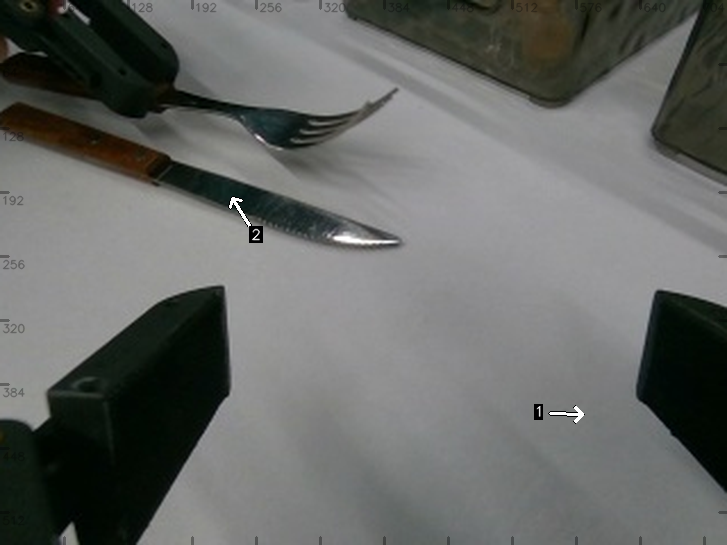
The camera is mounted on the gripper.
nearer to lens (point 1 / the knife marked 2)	point 1
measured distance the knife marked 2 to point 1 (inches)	6
